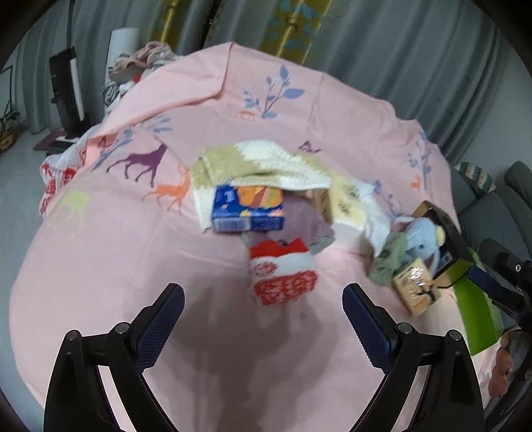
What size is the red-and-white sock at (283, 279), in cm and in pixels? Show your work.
Physical span ≈ 5.5 cm
Edge pixels: (274, 241), (289, 300)
Apparent span = √((289 − 274)² + (300 − 241)²) = 61 px
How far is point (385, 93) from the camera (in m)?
0.793
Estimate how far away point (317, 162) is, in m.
0.235
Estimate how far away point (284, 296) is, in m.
0.164
